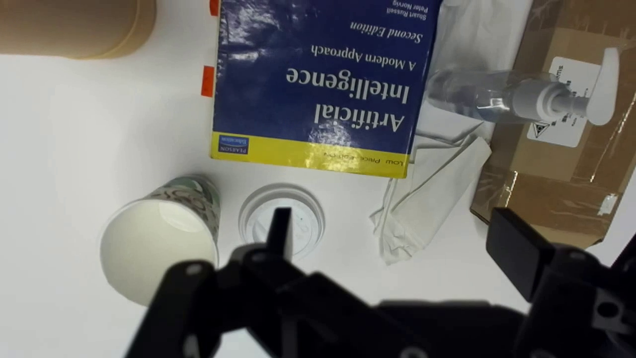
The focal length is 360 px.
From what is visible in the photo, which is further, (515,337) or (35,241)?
(35,241)

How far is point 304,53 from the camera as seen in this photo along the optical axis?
0.302 meters

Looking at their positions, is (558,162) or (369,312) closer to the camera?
(369,312)

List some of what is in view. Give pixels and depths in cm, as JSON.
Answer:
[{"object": "tan bottle", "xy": [75, 27], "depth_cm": 22.1}, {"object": "white worktop", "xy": [70, 164], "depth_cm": 34.8}]

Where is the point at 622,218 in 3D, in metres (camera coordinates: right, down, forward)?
(0.368, 0.046, 0.445)

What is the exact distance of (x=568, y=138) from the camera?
1.157 ft

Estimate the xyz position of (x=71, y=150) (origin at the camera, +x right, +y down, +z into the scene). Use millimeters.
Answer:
(-235, -28, 345)

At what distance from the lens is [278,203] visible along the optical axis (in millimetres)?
375

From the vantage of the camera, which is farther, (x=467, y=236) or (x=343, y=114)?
(x=467, y=236)

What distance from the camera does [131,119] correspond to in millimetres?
342

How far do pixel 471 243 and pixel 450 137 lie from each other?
13.5 centimetres

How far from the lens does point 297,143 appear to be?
32.2 cm

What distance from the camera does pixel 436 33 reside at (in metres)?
0.314

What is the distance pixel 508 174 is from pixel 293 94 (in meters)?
0.231

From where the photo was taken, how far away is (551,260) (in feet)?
0.394

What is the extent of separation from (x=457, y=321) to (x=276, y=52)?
0.853ft

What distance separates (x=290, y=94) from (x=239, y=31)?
0.207 feet

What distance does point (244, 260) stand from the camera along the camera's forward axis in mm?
113
